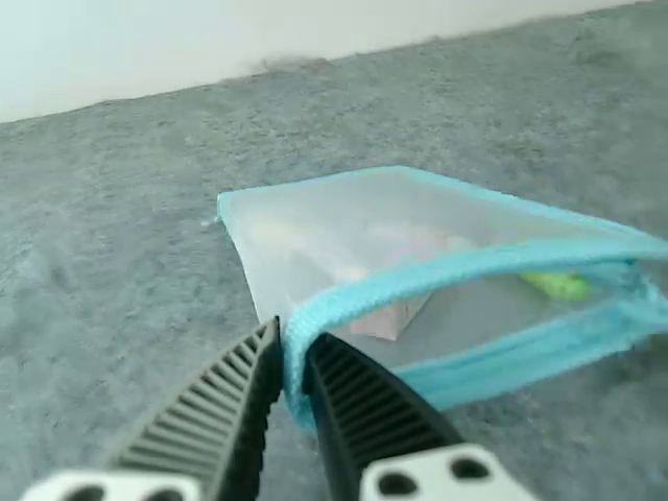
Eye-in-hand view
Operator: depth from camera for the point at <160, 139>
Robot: 378 millimetres.
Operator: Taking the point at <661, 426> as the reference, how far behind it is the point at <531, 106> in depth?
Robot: 164 millimetres.
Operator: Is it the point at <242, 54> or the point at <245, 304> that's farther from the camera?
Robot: The point at <242, 54>.
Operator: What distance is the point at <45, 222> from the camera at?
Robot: 319 millimetres.
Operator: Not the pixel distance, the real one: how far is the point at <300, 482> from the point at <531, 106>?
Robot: 314 millimetres.
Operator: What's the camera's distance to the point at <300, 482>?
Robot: 197 millimetres.
